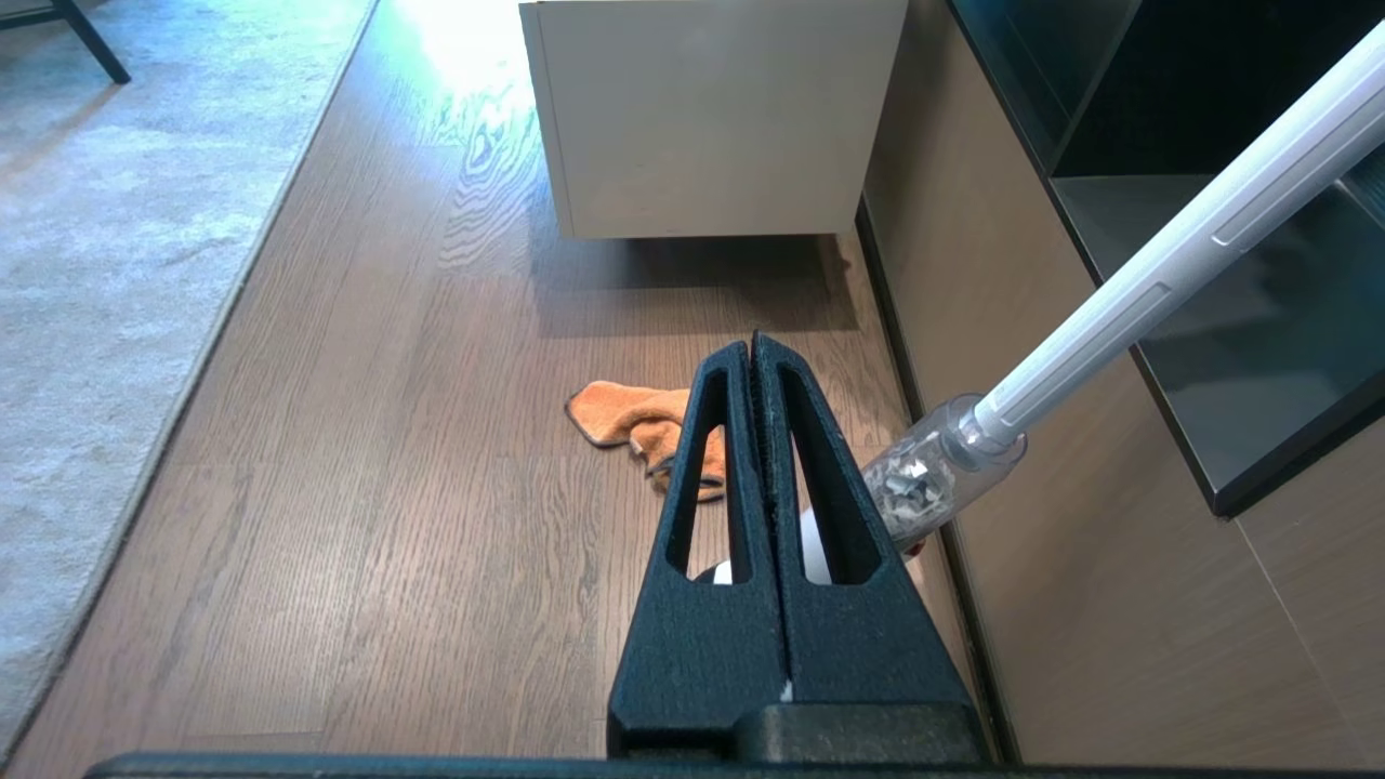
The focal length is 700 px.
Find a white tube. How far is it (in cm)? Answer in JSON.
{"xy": [1324, 133], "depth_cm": 28.6}
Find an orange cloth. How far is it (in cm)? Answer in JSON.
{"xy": [618, 412], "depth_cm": 84.9}
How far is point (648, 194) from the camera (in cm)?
83.8
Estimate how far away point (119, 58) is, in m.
1.31
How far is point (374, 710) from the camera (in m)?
0.66
